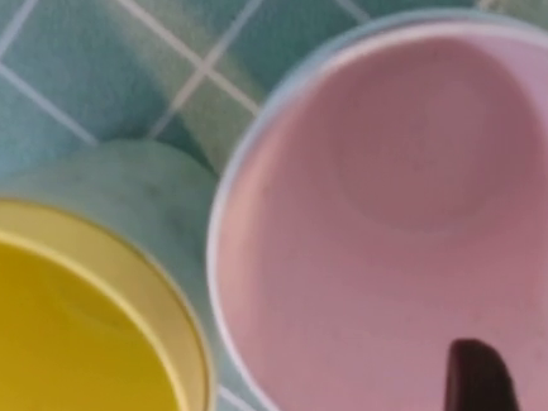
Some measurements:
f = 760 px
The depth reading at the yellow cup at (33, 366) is 20.2 centimeters.
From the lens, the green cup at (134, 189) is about 17.3 centimeters away.
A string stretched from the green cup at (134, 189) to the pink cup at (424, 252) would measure 7.7 centimeters.
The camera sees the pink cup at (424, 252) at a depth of 20.0 centimeters.
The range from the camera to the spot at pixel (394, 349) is 16.6 centimeters.
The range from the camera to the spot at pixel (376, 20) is 20.2 centimeters.
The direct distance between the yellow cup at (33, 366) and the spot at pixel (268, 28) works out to 10.8 centimeters.
